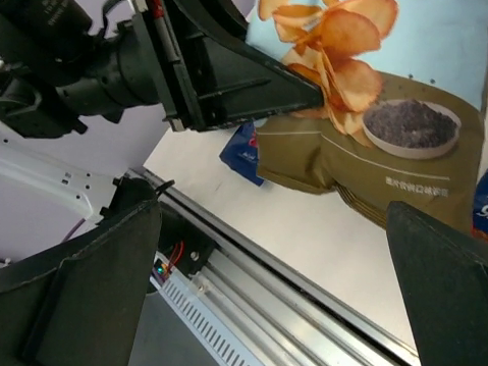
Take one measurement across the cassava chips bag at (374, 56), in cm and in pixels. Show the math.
Real span ≈ 14.2 cm
Opposite edges: (248, 39), (486, 71)
Span in the image = sqrt((486 - 248)^2 + (71 - 39)^2) = 240 px
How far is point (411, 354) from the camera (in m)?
0.384
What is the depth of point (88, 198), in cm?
54.4
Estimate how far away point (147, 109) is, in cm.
90.9
